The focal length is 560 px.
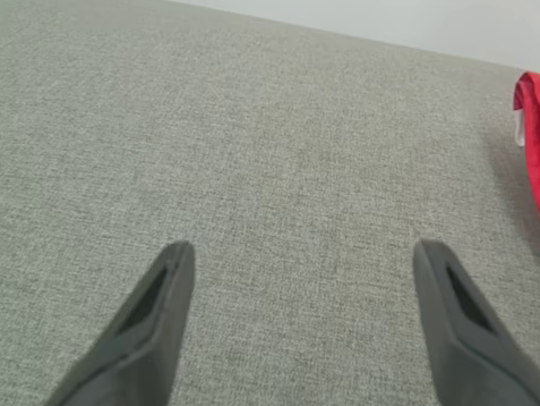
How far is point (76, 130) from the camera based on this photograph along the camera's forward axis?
0.885 feet

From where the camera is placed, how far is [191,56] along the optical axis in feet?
1.156

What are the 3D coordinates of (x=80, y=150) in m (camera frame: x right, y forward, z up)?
(-0.087, 0.258, 0.024)

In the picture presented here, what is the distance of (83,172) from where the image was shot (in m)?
0.245

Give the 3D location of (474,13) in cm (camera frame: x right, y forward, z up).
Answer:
(21.8, 57.7, 20.2)

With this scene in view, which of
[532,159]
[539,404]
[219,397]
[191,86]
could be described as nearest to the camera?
[539,404]

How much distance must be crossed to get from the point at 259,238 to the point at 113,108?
0.393ft

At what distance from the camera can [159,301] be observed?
88 mm

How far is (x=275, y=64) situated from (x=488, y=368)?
11.92 inches

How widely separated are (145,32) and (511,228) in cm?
27.1

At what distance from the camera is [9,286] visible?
19.8 centimetres

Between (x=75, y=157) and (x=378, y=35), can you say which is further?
(x=378, y=35)

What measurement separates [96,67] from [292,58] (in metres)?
0.125

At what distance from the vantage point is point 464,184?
263 millimetres

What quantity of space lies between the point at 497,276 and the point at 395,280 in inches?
1.72

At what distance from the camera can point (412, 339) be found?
0.637 feet

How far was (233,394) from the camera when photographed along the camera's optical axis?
6.92 inches

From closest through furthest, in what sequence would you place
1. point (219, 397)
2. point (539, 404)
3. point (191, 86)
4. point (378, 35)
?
point (539, 404), point (219, 397), point (191, 86), point (378, 35)

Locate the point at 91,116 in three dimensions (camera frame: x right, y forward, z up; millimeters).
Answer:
(-90, 281, 43)

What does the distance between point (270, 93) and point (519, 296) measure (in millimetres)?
175

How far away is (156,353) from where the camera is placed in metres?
0.080

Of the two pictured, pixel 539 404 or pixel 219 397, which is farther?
pixel 219 397

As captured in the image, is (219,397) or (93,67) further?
(93,67)
